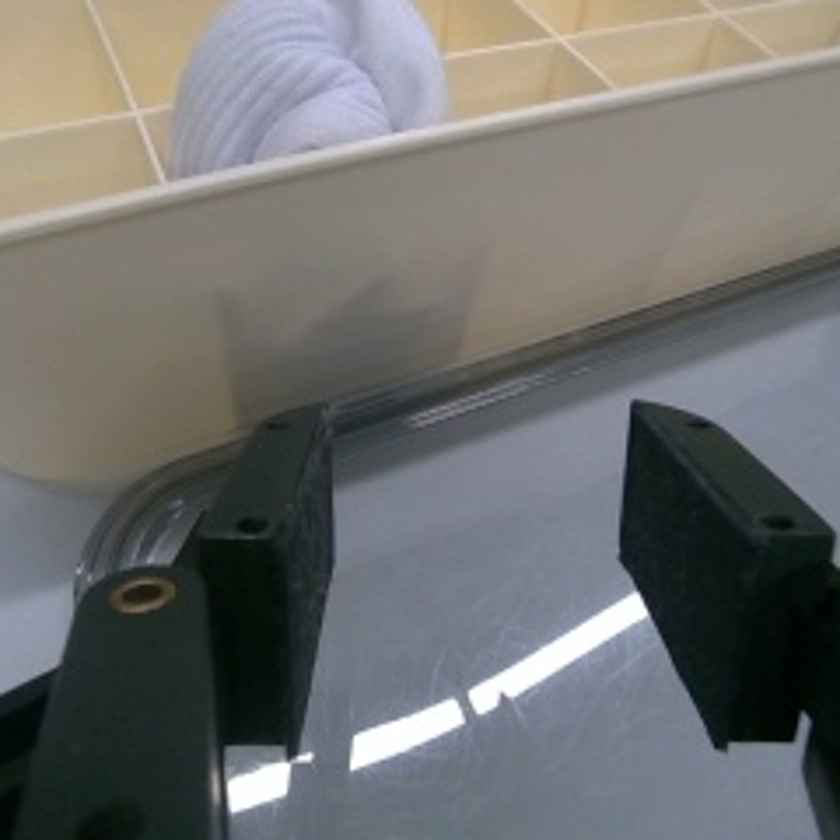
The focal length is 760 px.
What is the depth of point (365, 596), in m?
0.16
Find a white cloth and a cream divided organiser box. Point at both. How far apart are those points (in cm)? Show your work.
White cloth: pixel (313, 71), depth ≈ 16.0 cm
Cream divided organiser box: pixel (684, 141), depth ≈ 15.8 cm
Difference across the image ≈ 7.9 cm
Depth difference = 16.0 − 15.8 = 0.2 cm
Total distance = √(difference across the image² + depth difference²) = √(7.9² + 0.2²) = 7.9 cm
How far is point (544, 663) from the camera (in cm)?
15.4
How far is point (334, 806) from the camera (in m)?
0.14
